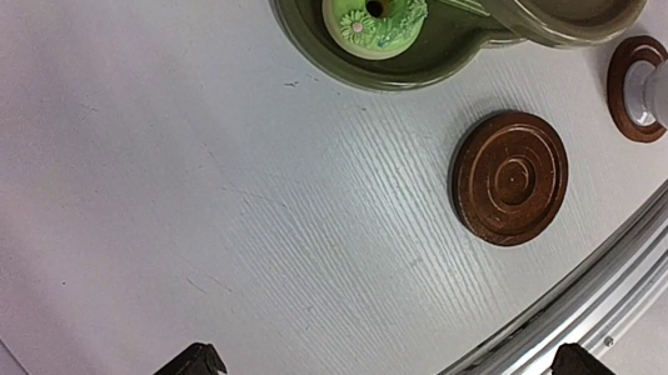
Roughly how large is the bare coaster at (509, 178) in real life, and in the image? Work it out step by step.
Actual span ≈ 10.8 cm
Edges: (479, 237), (539, 118)
Apparent span = √((539 - 479)² + (237 - 118)²) = 133 px
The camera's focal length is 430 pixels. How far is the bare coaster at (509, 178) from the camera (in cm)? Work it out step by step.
Depth = focal length × actual span / apparent span = 430 × 10.8 / 133 = 34.9 cm
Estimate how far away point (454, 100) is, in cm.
31.7
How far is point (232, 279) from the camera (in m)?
0.280
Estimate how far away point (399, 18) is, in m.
0.261
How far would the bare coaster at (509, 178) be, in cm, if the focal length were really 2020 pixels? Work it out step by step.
Depth = focal length × actual span / apparent span = 2020 × 10.8 / 133 = 164.0 cm
